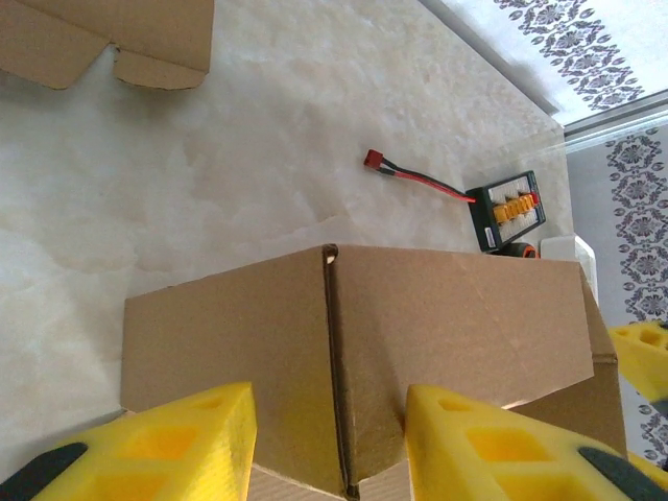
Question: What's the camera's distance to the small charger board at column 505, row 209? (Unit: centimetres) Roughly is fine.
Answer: 42

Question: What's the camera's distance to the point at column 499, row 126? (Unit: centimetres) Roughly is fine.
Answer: 50

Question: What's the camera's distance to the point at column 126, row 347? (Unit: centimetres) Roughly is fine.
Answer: 19

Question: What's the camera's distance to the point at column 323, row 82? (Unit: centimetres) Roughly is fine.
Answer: 31

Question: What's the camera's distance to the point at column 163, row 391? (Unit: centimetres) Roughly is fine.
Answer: 15

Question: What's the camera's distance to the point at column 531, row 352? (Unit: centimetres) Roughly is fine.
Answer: 14

